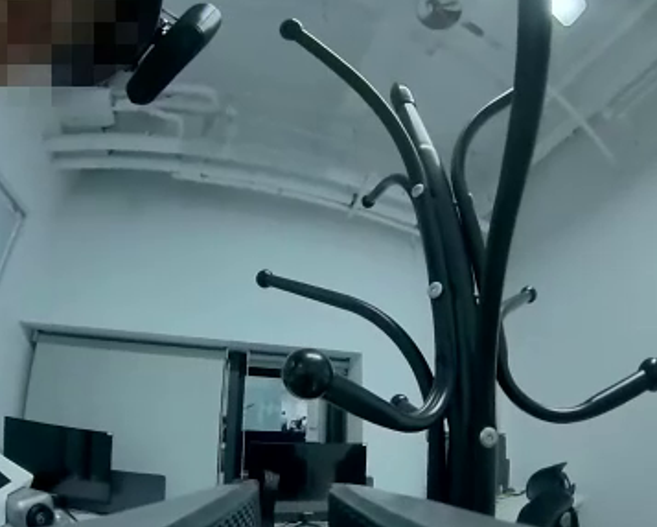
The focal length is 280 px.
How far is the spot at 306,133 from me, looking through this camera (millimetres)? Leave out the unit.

2315

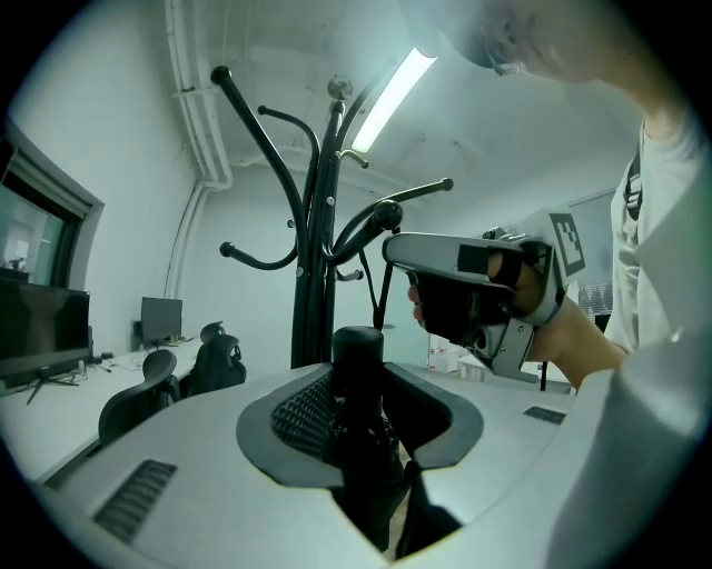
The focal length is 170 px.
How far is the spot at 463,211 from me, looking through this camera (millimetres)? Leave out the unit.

2442

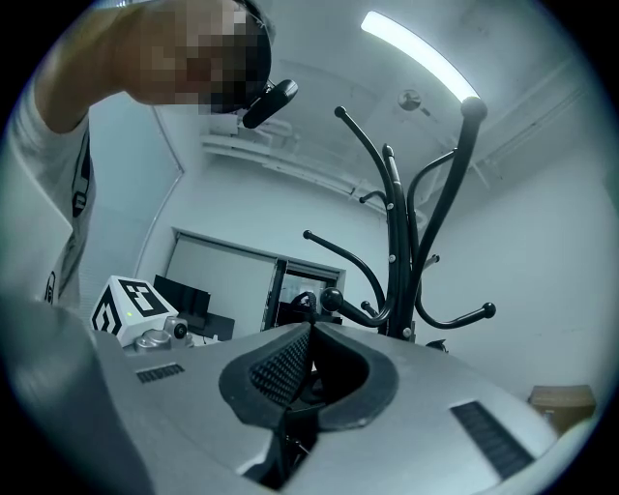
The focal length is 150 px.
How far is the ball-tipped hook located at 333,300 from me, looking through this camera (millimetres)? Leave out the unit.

128

